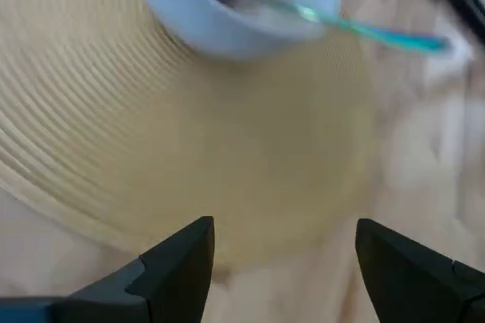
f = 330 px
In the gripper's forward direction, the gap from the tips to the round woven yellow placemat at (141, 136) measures 98 mm.
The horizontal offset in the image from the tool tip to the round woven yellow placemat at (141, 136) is 85 mm left.
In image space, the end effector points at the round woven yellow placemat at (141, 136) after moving up.
